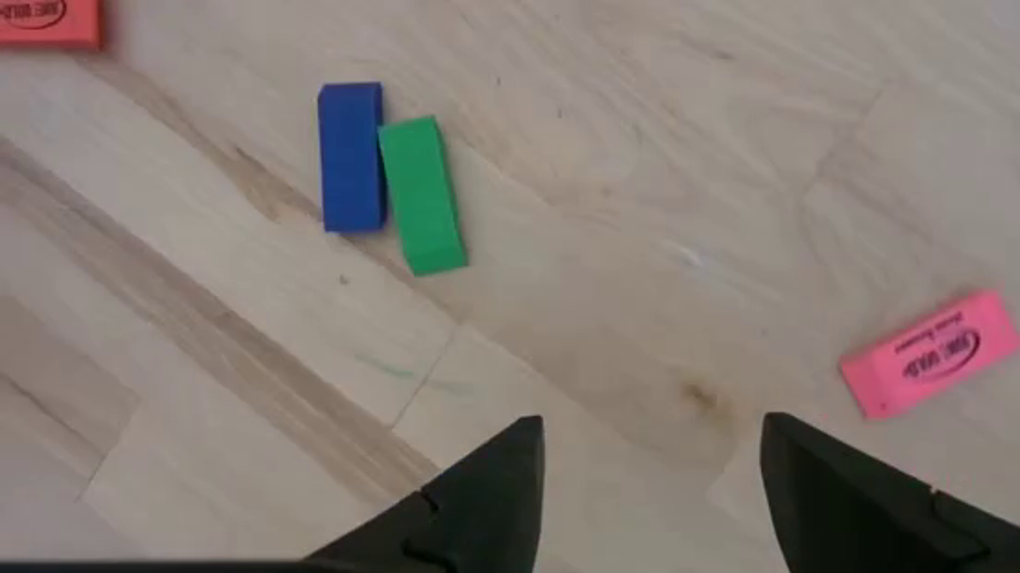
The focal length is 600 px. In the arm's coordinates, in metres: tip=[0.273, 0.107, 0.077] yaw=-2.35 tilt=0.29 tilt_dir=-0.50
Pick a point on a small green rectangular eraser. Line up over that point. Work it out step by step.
Small green rectangular eraser: at (416, 176)
Spot straight below the gripper: (648, 371)
Gap right in the picture ≈ -0.075 m
Gap up in the picture ≈ 0.063 m
Picture right, in the arm's axes = (cos(yaw), sin(yaw)) = (cos(-2.35), sin(-2.35)) = (-0.703, -0.711)
Picture up, in the arm's axes = (-sin(yaw), cos(yaw)) = (0.711, -0.703)
Move = gap right × picture right + gap up × picture up = -0.075 × (-0.703, -0.711) + 0.063 × (0.711, -0.703) = (0.098, 0.009) m
Goal = tip + move = (0.273, 0.107) + (0.098, 0.009) = (0.371, 0.116) m
Length of the move = √(0.098² + 0.009²) = 0.098 m
Lined up to begin with (within 0.02 m)? 0.098 ≥ 0.02, so no
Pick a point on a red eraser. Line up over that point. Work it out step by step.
Red eraser: at (71, 34)
Spot straight below the gripper: (648, 371)
Gap right in the picture ≈ -0.192 m
Gap up in the picture ≈ 0.112 m
Picture right, in the arm's axes = (cos(yaw), sin(yaw)) = (cos(-2.35), sin(-2.35)) = (-0.703, -0.711)
Picture up, in the arm's axes = (-sin(yaw), cos(yaw)) = (0.711, -0.703)
Move = gap right × picture right + gap up × picture up = -0.192 × (-0.703, -0.711) + 0.112 × (0.711, -0.703) = (0.215, 0.058) m
Goal = tip + move = (0.273, 0.107) + (0.215, 0.058) = (0.488, 0.165) m
Length of the move = √(0.215² + 0.058²) = 0.223 m
Lined up to begin with (within 0.02 m)? 0.223 ≥ 0.02, so no
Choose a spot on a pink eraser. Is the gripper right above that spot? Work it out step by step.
Pink eraser: at (967, 335)
Spot straight below the gripper: (648, 371)
Gap right in the picture ≈ 0.101 m
Gap up in the picture ≈ 0.013 m
Picture right, in the arm's axes = (cos(yaw), sin(yaw)) = (cos(-2.35), sin(-2.35)) = (-0.703, -0.711)
Picture up, in the arm's axes = (-sin(yaw), cos(yaw)) = (0.711, -0.703)
Move = gap right × picture right + gap up × picture up = 0.101 × (-0.703, -0.711) + 0.013 × (0.711, -0.703) = (-0.062, -0.081) m
Goal = tip + move = (0.273, 0.107) + (-0.062, -0.081) = (0.211, 0.026) m
Length of the move = √((-0.062)² + (-0.081)²) = 0.102 m
Lined up (within 0.02 m)? 0.102 ≥ 0.02, so no
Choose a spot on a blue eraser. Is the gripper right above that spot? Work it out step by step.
Blue eraser: at (352, 182)
Spot straight below the gripper: (648, 371)
Gap right in the picture ≈ -0.096 m
Gap up in the picture ≈ 0.062 m
Picture right, in the arm's axes = (cos(yaw), sin(yaw)) = (cos(-2.35), sin(-2.35)) = (-0.703, -0.711)
Picture up, in the arm's axes = (-sin(yaw), cos(yaw)) = (0.711, -0.703)
Move = gap right × picture right + gap up × picture up = -0.096 × (-0.703, -0.711) + 0.062 × (0.711, -0.703) = (0.112, 0.025) m
Goal = tip + move = (0.273, 0.107) + (0.112, 0.025) = (0.385, 0.132) m
Length of the move = √(0.112² + 0.025²) = 0.115 m
Lined up (within 0.02 m)? 0.115 ≥ 0.02, so no
